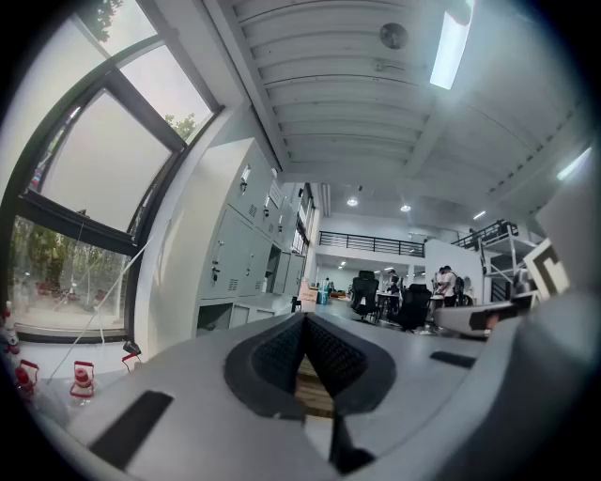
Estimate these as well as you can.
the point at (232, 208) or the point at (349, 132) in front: The point at (232, 208).
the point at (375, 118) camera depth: 1.19 metres.
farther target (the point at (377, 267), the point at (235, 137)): The point at (377, 267).
